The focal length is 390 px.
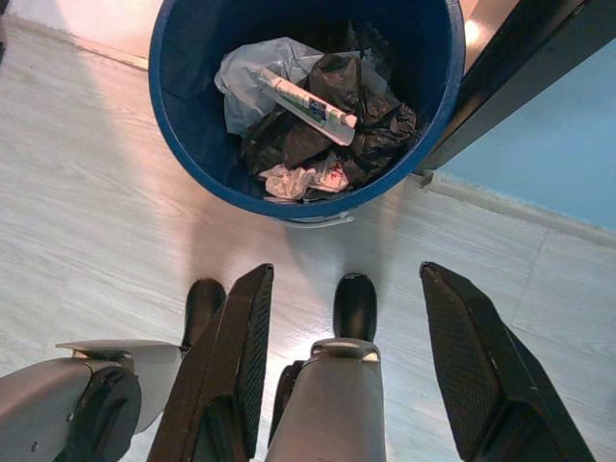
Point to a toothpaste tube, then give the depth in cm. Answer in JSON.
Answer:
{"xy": [308, 104], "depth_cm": 42.9}

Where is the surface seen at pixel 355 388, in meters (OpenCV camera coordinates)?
(0.029, 0.107, 0.251)

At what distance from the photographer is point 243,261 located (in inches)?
25.69

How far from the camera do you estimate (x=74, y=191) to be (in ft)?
2.242

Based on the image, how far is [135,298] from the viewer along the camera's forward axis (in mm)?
669

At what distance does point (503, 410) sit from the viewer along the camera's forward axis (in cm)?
6.7

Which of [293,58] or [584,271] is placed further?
[584,271]

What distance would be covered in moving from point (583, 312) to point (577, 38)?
0.561 m

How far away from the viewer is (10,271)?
2.278 ft

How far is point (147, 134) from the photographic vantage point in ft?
2.195

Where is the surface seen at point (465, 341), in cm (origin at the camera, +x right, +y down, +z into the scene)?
(3.2, 2.4, 8.1)

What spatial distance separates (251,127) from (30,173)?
0.475 metres

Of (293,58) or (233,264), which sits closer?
(293,58)

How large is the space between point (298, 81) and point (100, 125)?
0.415 m

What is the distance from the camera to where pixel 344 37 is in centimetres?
49.3

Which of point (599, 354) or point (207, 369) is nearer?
point (207, 369)

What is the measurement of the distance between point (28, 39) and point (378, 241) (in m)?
0.725

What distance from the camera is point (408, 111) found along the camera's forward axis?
17.07 inches
